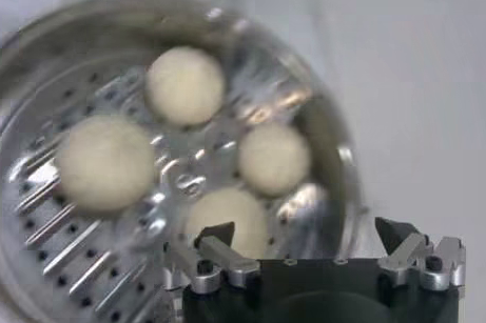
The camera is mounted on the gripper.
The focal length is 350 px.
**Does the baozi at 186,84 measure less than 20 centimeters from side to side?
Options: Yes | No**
Yes

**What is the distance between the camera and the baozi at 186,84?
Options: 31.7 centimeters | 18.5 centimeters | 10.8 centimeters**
31.7 centimeters

